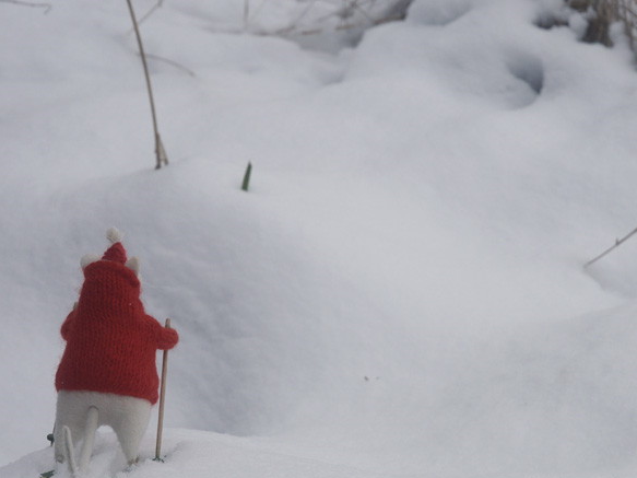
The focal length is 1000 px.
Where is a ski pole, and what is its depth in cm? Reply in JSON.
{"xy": [162, 397], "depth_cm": 54.9}
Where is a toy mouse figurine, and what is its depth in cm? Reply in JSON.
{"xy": [107, 360], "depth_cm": 53.5}
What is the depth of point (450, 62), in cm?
100.7
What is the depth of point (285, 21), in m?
1.153
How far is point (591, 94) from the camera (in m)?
0.948
